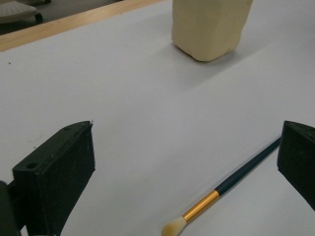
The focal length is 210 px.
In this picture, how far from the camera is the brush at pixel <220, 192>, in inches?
about 7.1 in
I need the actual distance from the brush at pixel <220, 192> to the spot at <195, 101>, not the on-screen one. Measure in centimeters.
about 10.9 cm
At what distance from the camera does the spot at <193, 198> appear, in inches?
about 7.1 in
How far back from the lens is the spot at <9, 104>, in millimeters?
about 252 mm
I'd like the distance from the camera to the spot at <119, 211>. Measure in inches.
about 6.8 in
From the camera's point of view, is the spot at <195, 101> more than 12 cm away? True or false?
true
